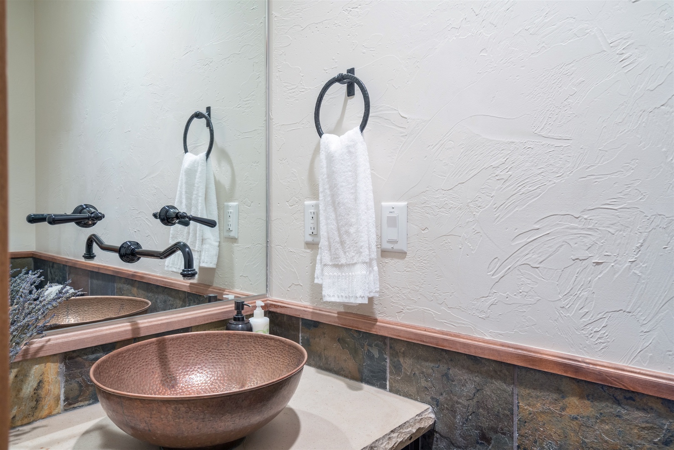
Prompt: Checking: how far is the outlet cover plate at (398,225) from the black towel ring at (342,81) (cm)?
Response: 39.6 centimetres

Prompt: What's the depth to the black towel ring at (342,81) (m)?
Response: 1.177 metres

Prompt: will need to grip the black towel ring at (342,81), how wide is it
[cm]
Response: 15.3 centimetres

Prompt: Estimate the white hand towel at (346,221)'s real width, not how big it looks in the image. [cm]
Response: 12.6 centimetres

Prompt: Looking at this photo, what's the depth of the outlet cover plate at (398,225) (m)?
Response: 1.076 metres

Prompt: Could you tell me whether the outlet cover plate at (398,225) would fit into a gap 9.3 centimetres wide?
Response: Yes

